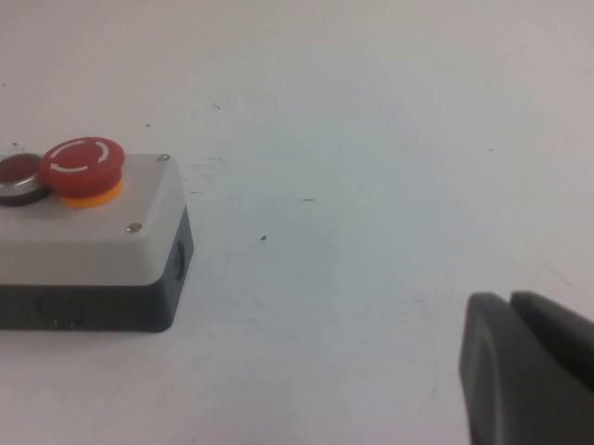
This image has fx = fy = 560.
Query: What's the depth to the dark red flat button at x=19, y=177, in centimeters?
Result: 26.5 centimeters.
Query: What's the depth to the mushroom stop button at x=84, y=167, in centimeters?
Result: 25.5 centimeters.
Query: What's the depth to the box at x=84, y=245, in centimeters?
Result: 25.3 centimeters.
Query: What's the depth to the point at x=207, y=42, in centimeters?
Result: 59.2 centimeters.
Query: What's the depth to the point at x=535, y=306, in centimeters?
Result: 10.1 centimeters.
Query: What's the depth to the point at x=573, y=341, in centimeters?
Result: 8.4 centimeters.
